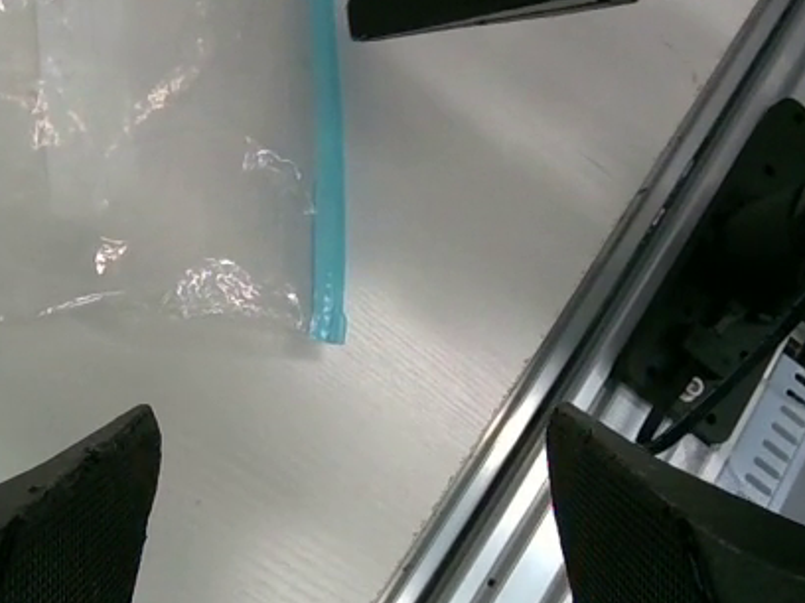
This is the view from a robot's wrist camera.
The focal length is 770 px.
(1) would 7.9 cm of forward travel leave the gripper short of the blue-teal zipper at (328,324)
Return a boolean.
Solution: true
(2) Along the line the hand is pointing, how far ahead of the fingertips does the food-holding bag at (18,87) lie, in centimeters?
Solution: 22.4 cm
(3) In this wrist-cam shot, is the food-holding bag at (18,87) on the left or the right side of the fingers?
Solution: left
